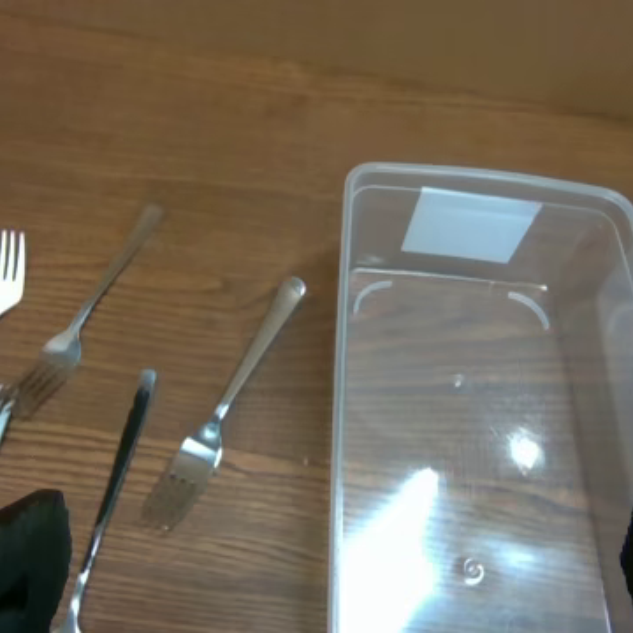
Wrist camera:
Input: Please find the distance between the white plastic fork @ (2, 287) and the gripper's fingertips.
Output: Approximately 375mm
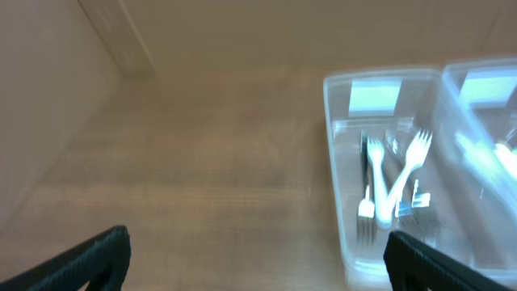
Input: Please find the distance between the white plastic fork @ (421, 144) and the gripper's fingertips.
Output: Approximately 447mm
